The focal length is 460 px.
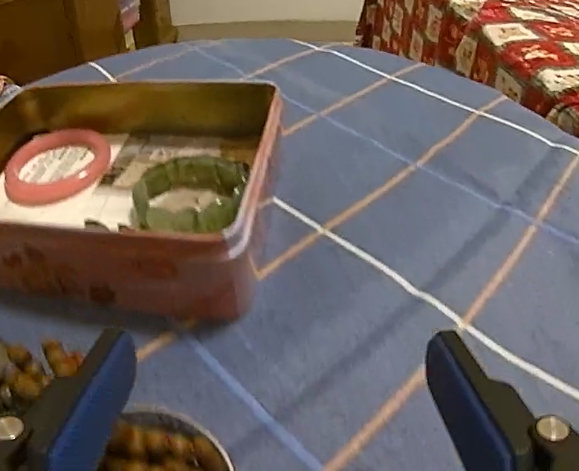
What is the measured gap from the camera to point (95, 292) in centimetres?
19.4

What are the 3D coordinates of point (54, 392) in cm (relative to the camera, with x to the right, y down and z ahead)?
(-4.7, 3.3, 8.0)

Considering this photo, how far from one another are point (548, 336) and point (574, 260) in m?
0.057

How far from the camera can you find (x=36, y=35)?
3.365 feet

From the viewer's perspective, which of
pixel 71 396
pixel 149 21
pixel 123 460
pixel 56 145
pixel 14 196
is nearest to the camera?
pixel 71 396

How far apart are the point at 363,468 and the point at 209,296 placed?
0.092m

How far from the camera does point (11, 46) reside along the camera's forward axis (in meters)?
1.037

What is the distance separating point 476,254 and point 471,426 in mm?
158

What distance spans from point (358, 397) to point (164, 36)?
6.996ft

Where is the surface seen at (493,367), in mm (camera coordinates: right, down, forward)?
(87, 56, 175)

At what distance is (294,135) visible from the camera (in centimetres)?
31.9

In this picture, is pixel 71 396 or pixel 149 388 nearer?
pixel 71 396

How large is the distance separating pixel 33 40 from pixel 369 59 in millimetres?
1073

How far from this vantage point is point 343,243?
23.5 centimetres

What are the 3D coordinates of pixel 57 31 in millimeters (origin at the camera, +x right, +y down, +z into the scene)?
(-626, -547, 1028)

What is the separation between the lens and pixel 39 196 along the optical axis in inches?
10.03

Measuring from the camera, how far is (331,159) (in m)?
0.294

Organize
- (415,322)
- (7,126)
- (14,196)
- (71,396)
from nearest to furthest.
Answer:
(71,396)
(415,322)
(14,196)
(7,126)

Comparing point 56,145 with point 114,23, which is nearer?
point 56,145

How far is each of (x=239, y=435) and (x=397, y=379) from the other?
2.60 inches

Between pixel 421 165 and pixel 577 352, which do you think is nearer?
pixel 577 352

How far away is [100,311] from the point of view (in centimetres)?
19.9

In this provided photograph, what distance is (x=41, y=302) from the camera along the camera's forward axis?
20.1cm
